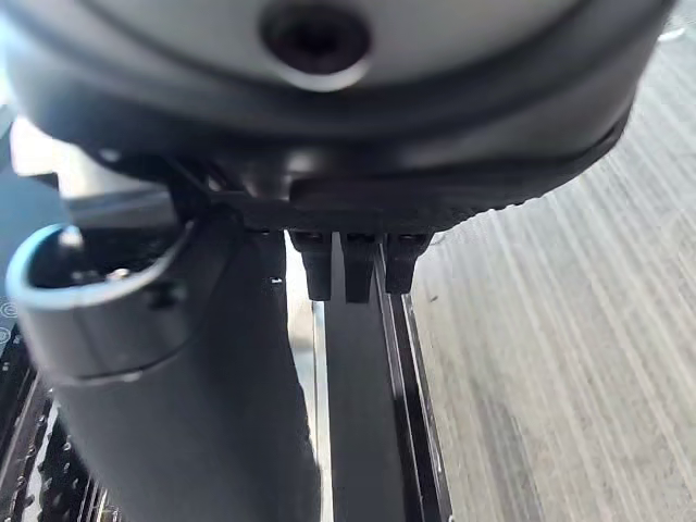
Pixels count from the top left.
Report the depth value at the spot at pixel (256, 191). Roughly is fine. Roughly 59 millimeters.
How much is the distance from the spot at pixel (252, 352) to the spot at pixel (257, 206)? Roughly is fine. Roughly 29 millimeters.
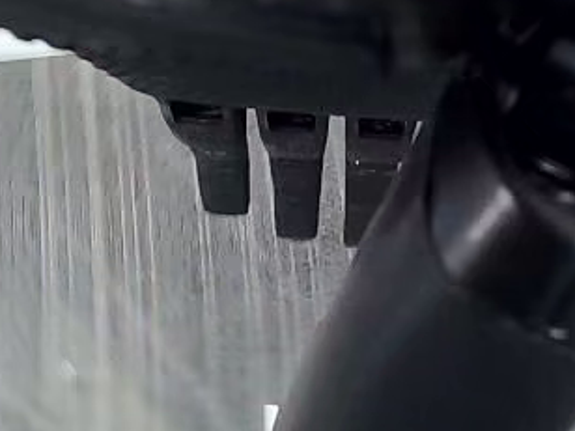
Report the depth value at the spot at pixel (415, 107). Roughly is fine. Roughly 72 millimeters.
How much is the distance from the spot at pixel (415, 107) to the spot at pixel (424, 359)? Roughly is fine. Roughly 32 millimeters.
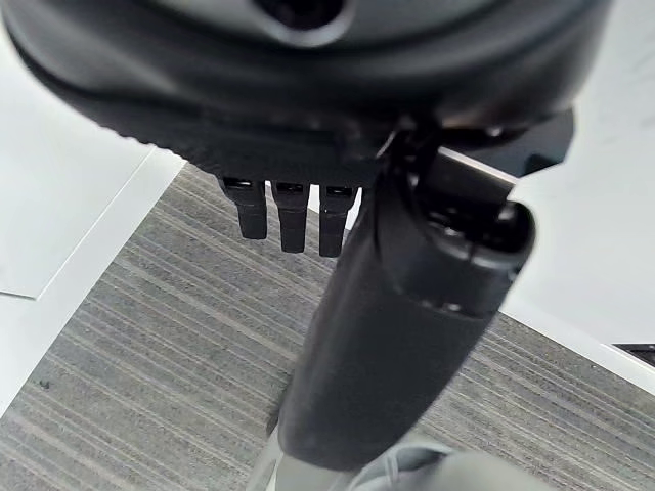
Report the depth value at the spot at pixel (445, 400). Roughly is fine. Roughly 625 millimeters.
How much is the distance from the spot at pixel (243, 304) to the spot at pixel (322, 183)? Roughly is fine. Roughly 562 millimeters.
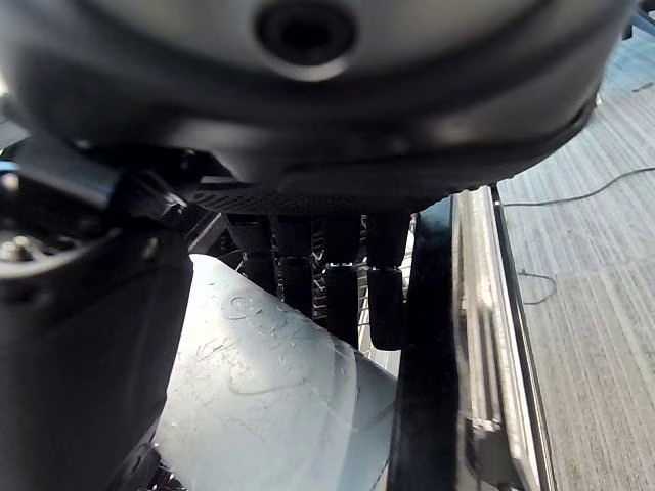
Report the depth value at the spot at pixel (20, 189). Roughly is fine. Roughly 49 millimeters.
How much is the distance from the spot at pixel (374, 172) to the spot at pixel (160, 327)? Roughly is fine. Roughly 55 millimeters.
